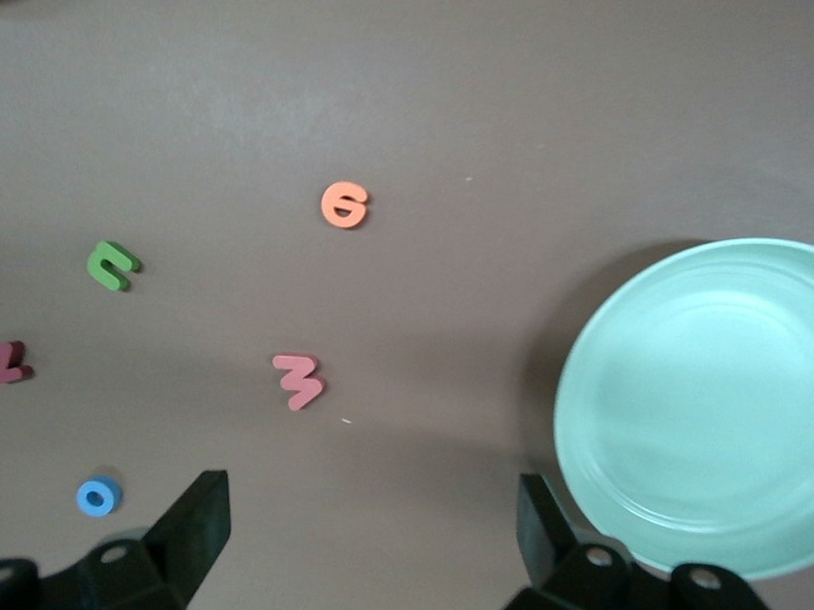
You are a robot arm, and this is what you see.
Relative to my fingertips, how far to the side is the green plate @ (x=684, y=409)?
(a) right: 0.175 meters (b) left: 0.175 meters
a
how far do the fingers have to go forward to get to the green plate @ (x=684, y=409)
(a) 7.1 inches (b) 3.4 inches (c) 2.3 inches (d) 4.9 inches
d
